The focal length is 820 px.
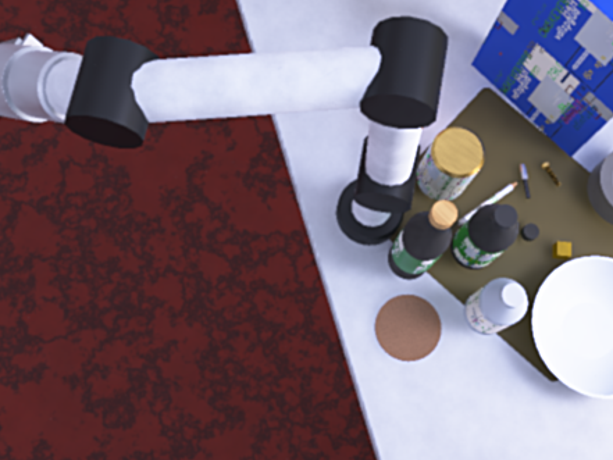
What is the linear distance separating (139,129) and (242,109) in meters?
0.093

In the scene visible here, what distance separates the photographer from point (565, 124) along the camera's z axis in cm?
116.3

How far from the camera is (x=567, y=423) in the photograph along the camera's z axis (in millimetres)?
1107

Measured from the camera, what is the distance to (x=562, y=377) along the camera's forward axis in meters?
1.089

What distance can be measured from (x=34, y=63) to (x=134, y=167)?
50.36 inches

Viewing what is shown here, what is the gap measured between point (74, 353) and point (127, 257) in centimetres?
25.6

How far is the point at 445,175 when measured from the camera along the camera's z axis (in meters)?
1.084

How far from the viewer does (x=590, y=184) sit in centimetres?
119.2

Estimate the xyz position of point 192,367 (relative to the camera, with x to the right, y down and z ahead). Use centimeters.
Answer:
(-26.8, 32.5, 194.1)

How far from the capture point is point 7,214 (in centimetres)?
201.3

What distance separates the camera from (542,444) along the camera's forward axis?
3.600 ft

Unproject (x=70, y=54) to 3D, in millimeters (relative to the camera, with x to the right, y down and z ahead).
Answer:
(-227, -168, 799)

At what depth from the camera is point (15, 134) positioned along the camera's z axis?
2069 millimetres

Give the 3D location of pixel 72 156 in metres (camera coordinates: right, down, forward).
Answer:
(-0.579, -0.183, 2.062)

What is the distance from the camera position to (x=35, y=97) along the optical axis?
79.0 cm
